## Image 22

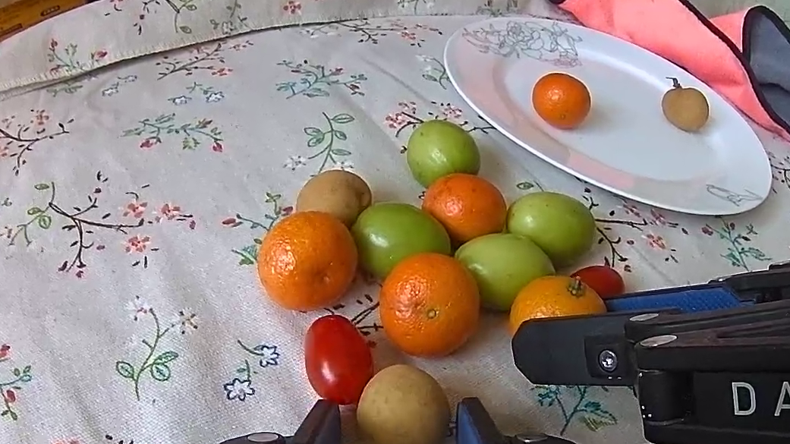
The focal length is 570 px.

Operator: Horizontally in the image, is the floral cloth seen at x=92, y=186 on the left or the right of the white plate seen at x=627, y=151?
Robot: left
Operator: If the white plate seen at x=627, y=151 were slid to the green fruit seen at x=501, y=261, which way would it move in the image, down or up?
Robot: down
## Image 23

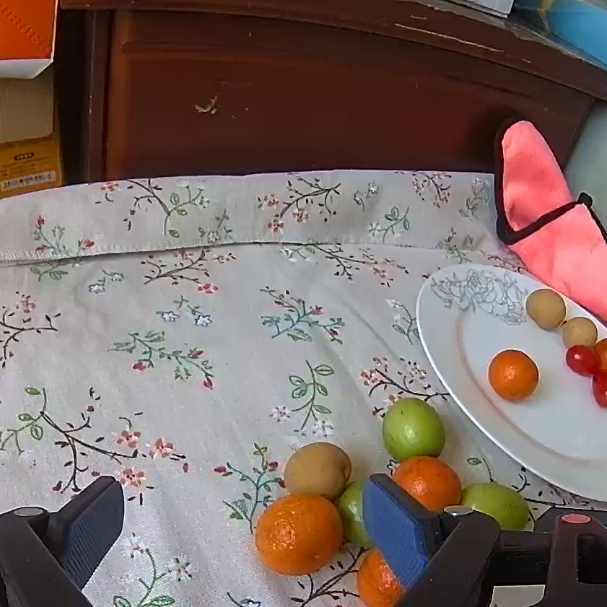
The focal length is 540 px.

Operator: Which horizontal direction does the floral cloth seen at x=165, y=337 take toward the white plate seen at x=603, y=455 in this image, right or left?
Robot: right
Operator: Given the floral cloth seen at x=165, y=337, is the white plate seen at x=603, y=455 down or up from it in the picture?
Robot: down
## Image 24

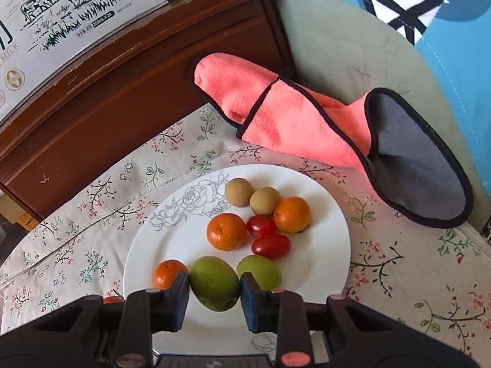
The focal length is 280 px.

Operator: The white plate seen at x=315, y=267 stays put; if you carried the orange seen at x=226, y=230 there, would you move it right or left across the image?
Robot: right
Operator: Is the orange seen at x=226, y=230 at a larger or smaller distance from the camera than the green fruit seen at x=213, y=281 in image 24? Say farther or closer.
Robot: farther
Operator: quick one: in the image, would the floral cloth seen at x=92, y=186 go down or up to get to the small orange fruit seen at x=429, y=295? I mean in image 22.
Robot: down
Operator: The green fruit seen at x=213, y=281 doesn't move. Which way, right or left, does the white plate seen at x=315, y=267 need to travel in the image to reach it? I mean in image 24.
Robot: left
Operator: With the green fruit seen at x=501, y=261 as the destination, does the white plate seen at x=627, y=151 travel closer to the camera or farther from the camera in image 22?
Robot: closer
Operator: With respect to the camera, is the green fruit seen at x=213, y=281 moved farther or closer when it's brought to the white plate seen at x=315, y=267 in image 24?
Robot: farther
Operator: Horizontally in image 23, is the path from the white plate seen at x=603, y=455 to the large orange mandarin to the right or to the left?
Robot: left
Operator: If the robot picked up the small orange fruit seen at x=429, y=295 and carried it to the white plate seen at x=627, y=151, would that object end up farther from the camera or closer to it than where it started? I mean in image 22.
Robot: farther
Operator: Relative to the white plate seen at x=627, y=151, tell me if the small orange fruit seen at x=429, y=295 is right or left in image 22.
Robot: left
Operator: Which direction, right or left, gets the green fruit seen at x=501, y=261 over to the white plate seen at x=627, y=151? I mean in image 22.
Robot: right
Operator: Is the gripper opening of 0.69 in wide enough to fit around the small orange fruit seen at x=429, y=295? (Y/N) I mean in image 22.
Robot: N
